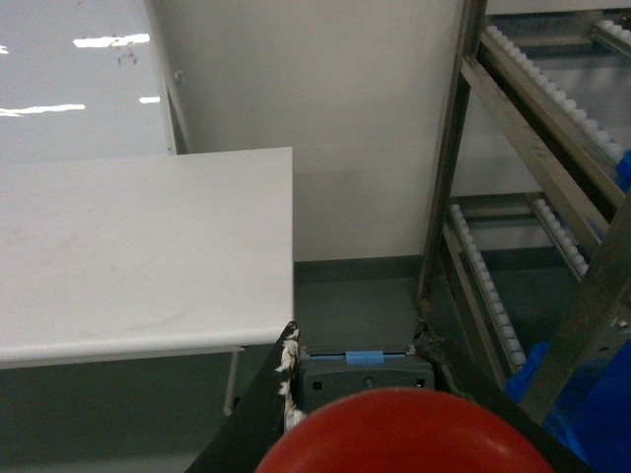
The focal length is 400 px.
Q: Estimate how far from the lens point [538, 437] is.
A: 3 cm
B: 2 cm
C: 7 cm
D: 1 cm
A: C: 7 cm
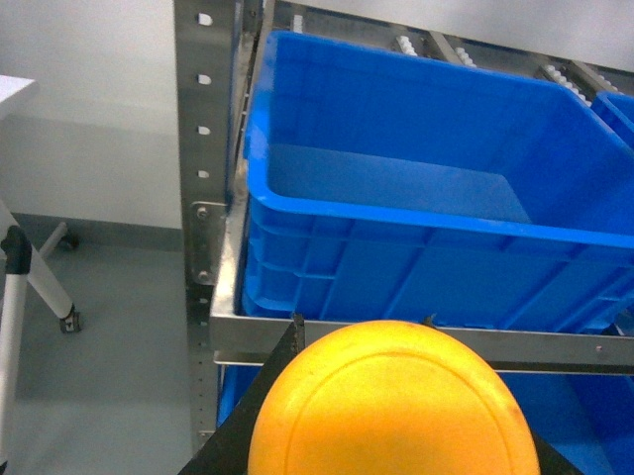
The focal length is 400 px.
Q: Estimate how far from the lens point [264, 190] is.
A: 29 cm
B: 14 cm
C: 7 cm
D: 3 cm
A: A: 29 cm
